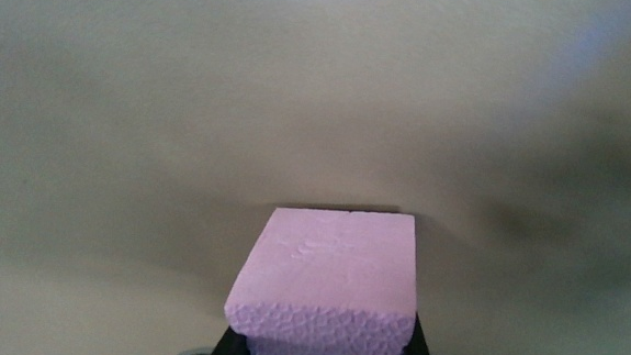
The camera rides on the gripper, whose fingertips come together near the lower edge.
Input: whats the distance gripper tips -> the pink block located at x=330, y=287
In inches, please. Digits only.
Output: 1.7
